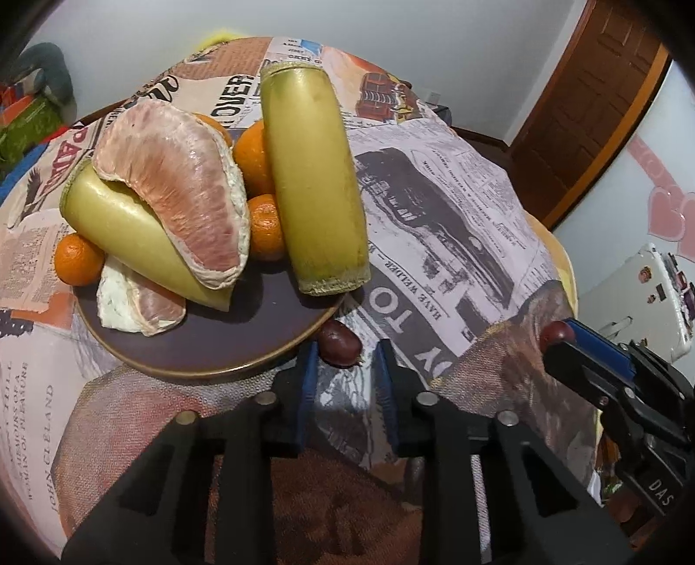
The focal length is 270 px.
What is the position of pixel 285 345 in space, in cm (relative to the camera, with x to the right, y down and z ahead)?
(-2.7, 2.7, 11.2)

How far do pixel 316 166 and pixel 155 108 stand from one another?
0.080 meters

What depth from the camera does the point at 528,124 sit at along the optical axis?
4.794 feet

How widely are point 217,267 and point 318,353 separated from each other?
5.9 cm

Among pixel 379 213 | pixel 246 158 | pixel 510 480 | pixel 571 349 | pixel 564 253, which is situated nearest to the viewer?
pixel 510 480

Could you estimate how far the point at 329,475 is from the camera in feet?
0.300

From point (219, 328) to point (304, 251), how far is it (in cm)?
5.7

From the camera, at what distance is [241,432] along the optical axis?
6.2 cm

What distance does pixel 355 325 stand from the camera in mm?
132

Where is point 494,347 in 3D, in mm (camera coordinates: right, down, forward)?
(89, 40, 142)

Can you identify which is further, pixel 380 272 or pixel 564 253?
pixel 564 253

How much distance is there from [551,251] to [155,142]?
0.369 meters

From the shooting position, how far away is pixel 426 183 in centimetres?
21.6

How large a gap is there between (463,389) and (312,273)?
0.321 ft

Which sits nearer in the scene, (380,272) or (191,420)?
(191,420)

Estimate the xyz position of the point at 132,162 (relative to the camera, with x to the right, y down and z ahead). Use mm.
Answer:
(-89, -49, 76)

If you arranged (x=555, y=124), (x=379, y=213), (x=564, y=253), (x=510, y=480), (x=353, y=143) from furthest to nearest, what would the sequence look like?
1. (x=555, y=124)
2. (x=564, y=253)
3. (x=353, y=143)
4. (x=379, y=213)
5. (x=510, y=480)

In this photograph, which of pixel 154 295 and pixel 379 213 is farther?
pixel 379 213

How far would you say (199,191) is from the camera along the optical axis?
0.283ft

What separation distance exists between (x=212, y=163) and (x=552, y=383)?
25.4cm

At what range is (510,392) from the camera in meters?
0.128

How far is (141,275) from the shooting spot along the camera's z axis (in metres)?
0.106

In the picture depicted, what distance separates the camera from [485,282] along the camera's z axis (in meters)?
0.170
